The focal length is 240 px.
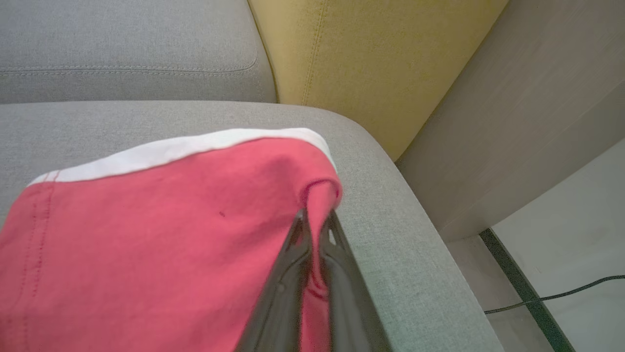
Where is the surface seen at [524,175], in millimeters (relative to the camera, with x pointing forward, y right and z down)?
(406, 366, -35)

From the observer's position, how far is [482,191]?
0.435 m

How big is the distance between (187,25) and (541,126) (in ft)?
1.918

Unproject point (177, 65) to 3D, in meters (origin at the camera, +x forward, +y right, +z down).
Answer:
(0.349, -0.200, -0.192)

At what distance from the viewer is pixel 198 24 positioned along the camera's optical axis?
16.36 inches

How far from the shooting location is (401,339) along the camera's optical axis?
15.8 cm

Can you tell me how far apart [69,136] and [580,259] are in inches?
35.05

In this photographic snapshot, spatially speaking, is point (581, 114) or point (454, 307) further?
point (581, 114)

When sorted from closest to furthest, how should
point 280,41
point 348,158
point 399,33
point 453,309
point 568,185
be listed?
1. point 453,309
2. point 348,158
3. point 399,33
4. point 280,41
5. point 568,185

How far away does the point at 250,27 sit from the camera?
1.562 ft

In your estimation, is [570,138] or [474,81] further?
[474,81]

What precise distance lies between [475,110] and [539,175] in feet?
0.582

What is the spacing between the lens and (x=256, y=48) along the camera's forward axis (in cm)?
43.5

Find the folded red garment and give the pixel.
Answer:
(170, 235)

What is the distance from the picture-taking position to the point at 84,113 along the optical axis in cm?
23.0

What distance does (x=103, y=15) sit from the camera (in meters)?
0.358

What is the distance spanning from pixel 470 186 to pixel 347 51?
0.337m

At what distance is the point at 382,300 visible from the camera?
0.173 m
